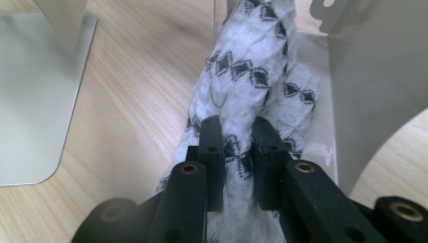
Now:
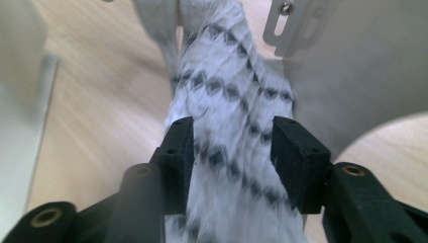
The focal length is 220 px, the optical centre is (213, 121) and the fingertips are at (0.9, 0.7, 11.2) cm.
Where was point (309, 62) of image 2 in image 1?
[356, 41]
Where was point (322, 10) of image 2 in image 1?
out of view
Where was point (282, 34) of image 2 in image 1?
[332, 6]
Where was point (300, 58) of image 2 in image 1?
[347, 36]
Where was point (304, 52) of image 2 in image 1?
[353, 28]
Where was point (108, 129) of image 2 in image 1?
[142, 87]
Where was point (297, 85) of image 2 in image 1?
[338, 66]
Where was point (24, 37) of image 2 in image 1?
out of view
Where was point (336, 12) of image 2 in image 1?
out of view
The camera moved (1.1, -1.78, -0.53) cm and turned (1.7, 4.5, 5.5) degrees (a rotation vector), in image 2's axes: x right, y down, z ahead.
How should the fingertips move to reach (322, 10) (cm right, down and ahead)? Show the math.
Same point in image 1: out of view, so can't triangulate
Depth by eye ~ 14.5 cm
Right of the camera = (x - centre x) * depth / focal length = (322 - 213) * 14.5 / 220 = 7.2 cm
Down from the camera = (y - centre y) * depth / focal length = (10 - 121) * 14.5 / 220 = -7.3 cm
Offset = (right, down, depth) - fingertips = (7.2, -7.3, 14.5) - (0.9, 0.7, 11.2) = (6.3, -8.0, 3.3) cm
Is that point where the fingertips would close? no
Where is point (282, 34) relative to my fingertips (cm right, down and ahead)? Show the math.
Same point in image 1: (332, 6)
Lens distortion: small
Corrected for the turn = (332, 6) rotated by (-1.7, -4.5, -5.5) degrees = (298, 9)
Parallax in y = 9 - 34 = -25 px
Pixels from centre = 9 - 121 = -112 px
Depth = (focal length * move down - pixels from centre * move ahead) / parallax = (220 * (-1.78) - (-112) * (-0.53)) / (-25) = (-391.6 - 59.36) / (-25) = -450.96 / (-25) = 18.0 cm
Right of the camera = (x - centre x) * depth / focal length = (282 - 213) * 18.0 / 220 = 5.6 cm
Down from the camera = (y - centre y) * depth / focal length = (34 - 121) * 18.0 / 220 = -7.1 cm
Offset = (right, down, depth) - fingertips = (5.6, -7.1, 18.0) - (0.9, 0.7, 11.2) = (4.7, -7.8, 6.8) cm
Is that point where the fingertips would close? no
